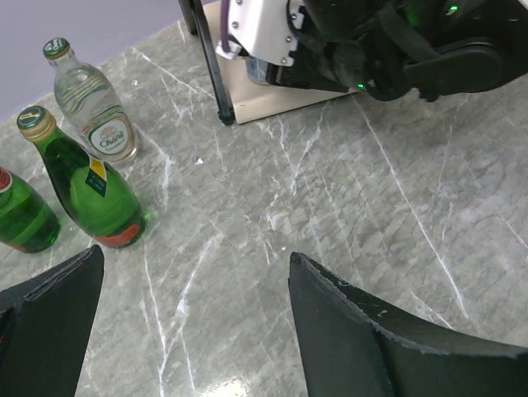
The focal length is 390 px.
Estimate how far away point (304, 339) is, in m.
0.13
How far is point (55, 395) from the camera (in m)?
0.11
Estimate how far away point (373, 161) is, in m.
0.44
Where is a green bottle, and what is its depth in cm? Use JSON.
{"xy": [96, 196], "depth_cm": 36.6}
